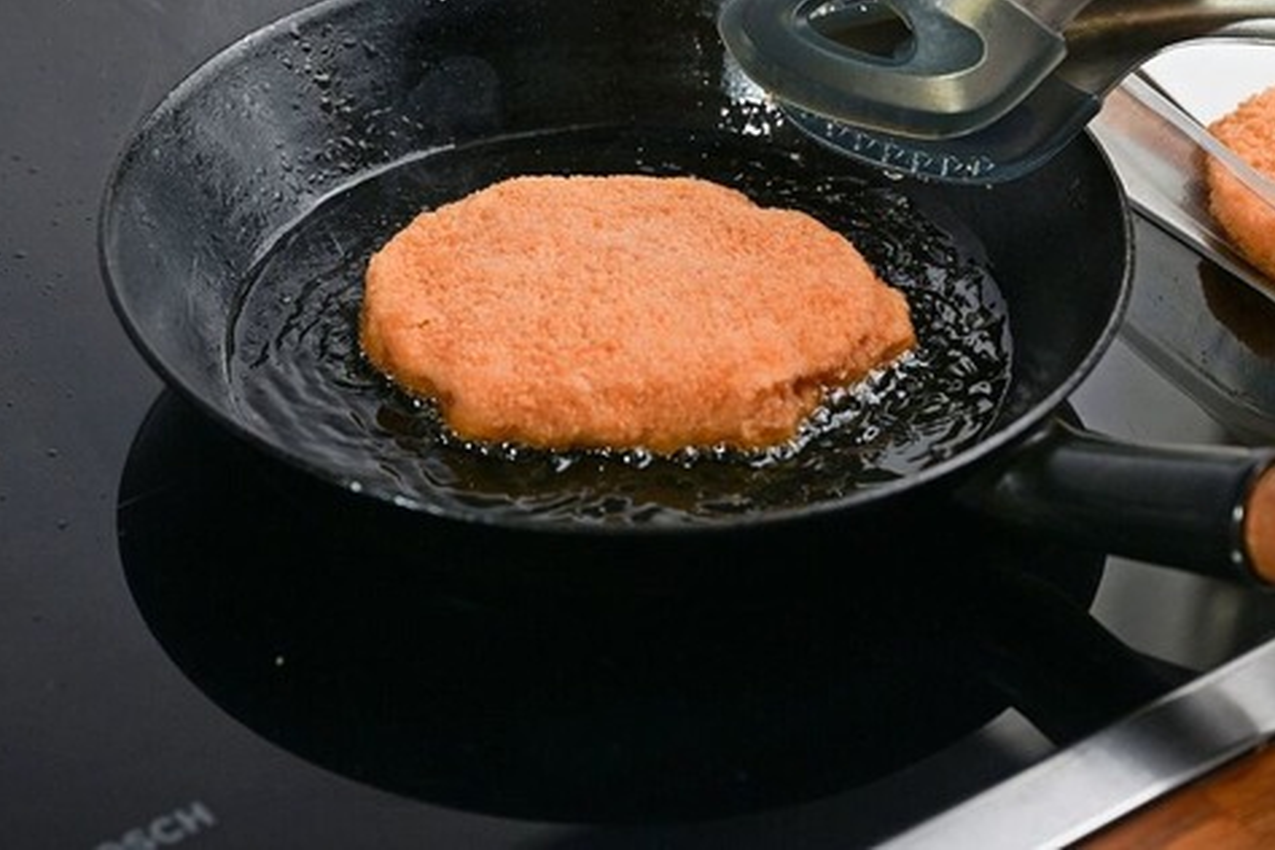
Please estimate the real-world length of the breaded cutlet on dish at pixel (x=625, y=316), taking its longest visible dimension. Answer in millimetres. A rough figure will do. Just the number. 127
How much distance separates the camera from the frying pan rim at pixel (x=517, y=517) in millimetres? A rough figure will do. Just the number. 710
